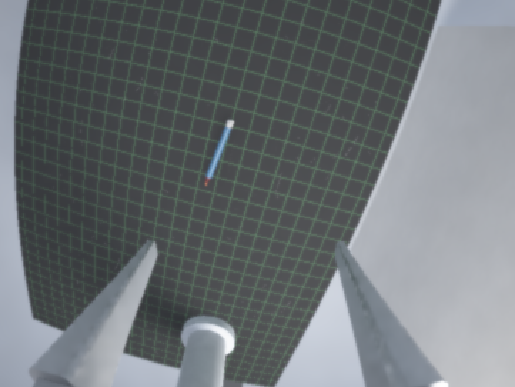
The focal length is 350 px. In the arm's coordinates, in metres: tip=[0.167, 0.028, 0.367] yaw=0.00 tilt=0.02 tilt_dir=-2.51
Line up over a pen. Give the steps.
Pen: at (218, 149)
Spot straight below the gripper: (260, 120)
Gap right in the picture ≈ -0.050 m
Gap up in the picture ≈ -0.034 m
Picture right, in the arm's axes = (cos(yaw), sin(yaw)) = (cos(0.00), sin(0.00)) = (1.000, 0.000)
Picture up, in the arm's axes = (-sin(yaw), cos(yaw)) = (0.000, 1.000)
Move = gap right * picture right + gap up * picture up = -0.050 * (1.000, 0.000) + (-0.034) * (0.000, 1.000) = (-0.050, -0.034) m
Target = tip + move = (0.167, 0.028) + (-0.050, -0.034) = (0.117, -0.006) m
Length of the move = sqrt((-0.050)^2 + (-0.034)^2) = 0.060 m
Lined up to begin with (within 0.02 m)? 0.060 >= 0.02, so no
